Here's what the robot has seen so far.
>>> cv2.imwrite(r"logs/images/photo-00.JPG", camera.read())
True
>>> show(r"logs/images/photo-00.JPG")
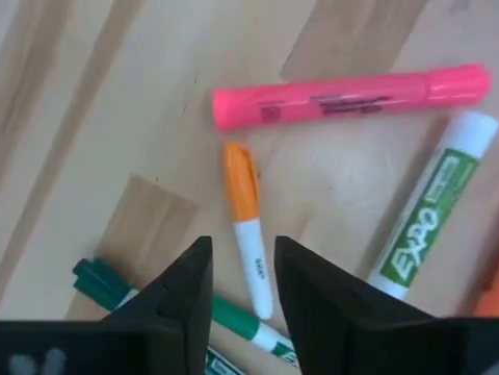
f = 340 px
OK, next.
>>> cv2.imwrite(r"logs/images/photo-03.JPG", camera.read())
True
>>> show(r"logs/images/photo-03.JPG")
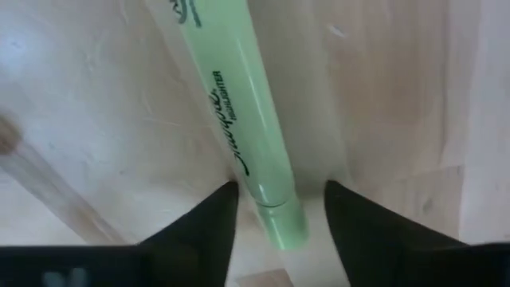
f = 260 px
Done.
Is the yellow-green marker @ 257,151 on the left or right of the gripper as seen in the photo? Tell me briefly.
Left, that's it.
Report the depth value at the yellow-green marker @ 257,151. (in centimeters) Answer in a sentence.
I'd say 7.5 centimeters.
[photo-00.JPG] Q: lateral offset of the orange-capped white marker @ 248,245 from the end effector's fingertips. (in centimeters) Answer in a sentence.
My estimate is 0.7 centimeters to the right.
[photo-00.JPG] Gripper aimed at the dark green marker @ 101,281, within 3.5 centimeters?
no
